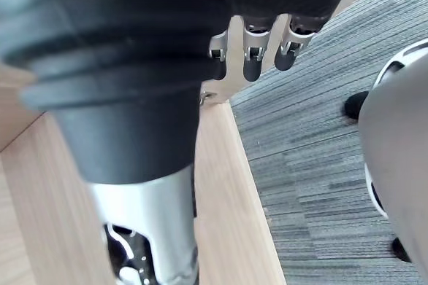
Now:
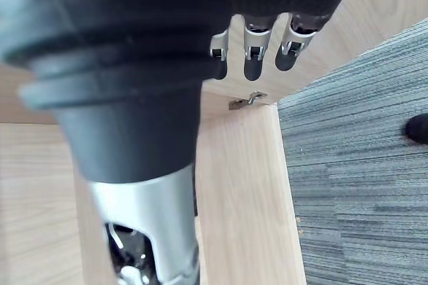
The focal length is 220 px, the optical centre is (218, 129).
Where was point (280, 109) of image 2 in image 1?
[233, 106]
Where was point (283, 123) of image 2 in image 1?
[237, 119]
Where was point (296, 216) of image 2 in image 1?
[263, 206]
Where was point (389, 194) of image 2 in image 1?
[340, 172]
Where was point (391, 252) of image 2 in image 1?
[349, 224]
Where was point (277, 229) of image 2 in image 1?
[247, 223]
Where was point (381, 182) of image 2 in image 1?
[331, 161]
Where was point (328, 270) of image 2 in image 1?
[298, 252]
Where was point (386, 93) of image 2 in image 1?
[324, 80]
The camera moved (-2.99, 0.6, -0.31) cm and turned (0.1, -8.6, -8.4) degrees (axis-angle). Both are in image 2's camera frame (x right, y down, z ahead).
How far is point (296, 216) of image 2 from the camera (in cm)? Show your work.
Same point in image 1: (263, 206)
Lens distortion: small
With the camera's turn undone = (263, 206) rotated by (-0.1, 8.6, 8.4) degrees = (286, 218)
Disparity in x = 286 − 296 = -10 px
Pixels from centre = 286 − 218 = 68 px
Depth = (focal length × move right − pixels from centre × move ahead) / disparity = (220 × (-2.99) − 68 × (-0.31)) / (-10) = (-657.8 − (-21.08)) / (-10) = -636.72 / (-10) = 63.7 cm
